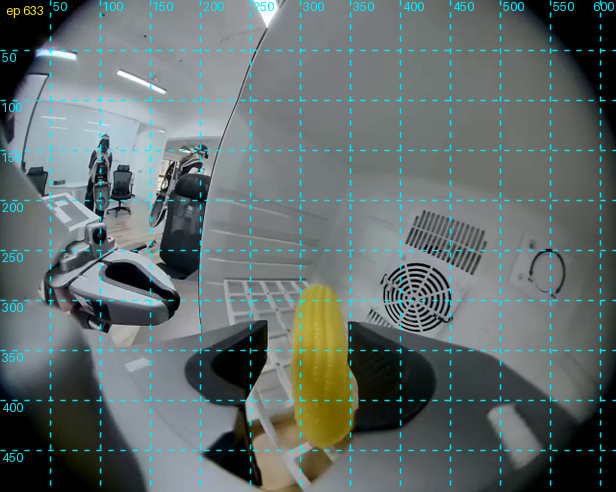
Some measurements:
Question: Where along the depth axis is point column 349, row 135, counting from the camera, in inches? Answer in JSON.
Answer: {"value_in": 5.2}

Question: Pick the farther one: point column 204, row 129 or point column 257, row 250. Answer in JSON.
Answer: {"value": "point column 204, row 129"}

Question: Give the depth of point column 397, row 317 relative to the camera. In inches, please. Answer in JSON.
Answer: {"value_in": 6.2}

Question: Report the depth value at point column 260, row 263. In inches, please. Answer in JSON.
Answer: {"value_in": 8.7}

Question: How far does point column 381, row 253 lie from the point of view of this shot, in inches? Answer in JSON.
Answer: {"value_in": 7.5}

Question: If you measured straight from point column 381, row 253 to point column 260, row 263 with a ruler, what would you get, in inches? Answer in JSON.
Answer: {"value_in": 7.2}

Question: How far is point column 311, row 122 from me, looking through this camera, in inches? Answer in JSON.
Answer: {"value_in": 5.1}

